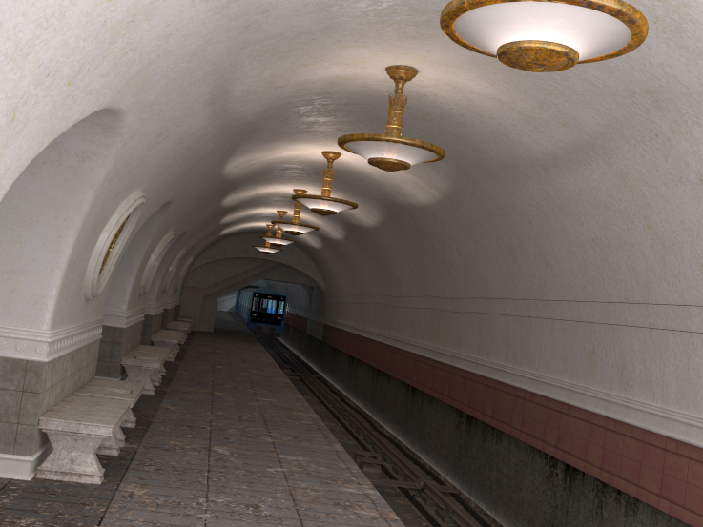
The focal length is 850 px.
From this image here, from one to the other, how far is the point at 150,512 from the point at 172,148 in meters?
3.54

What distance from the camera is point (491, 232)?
38.3 feet

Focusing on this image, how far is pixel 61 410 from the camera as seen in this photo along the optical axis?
7.40 m

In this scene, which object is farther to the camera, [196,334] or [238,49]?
[196,334]

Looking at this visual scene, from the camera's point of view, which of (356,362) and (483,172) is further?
(356,362)

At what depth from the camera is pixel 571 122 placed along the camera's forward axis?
7.55 metres

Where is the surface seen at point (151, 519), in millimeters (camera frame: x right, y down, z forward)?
(-1480, 1896, 6173)

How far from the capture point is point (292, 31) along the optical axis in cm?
637

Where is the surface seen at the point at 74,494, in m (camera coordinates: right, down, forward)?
(-2.18, 1.82, 6.58)

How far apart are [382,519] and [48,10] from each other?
5.16 metres

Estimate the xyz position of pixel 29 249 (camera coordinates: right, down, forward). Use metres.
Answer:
(-2.63, -0.12, 6.82)

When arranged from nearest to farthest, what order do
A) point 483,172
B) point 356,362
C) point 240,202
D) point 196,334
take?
point 483,172 < point 240,202 < point 356,362 < point 196,334

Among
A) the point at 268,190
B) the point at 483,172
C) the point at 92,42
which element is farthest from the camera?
the point at 268,190

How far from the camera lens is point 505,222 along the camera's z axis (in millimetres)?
10983

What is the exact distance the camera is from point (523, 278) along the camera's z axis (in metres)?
11.3

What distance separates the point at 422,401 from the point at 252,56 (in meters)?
11.5

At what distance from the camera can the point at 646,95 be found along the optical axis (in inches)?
250

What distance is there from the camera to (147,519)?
616 centimetres

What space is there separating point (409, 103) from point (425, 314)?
8.46 meters

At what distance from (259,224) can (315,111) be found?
17447 millimetres

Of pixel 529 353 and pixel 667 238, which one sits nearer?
pixel 667 238

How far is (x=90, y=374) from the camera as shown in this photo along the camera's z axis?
9654 mm

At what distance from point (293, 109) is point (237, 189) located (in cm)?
658
